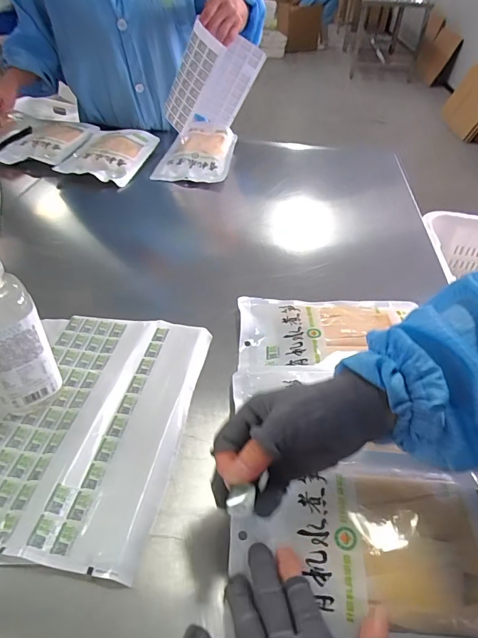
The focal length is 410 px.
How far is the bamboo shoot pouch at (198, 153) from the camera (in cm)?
95.9
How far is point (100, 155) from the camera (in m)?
0.91
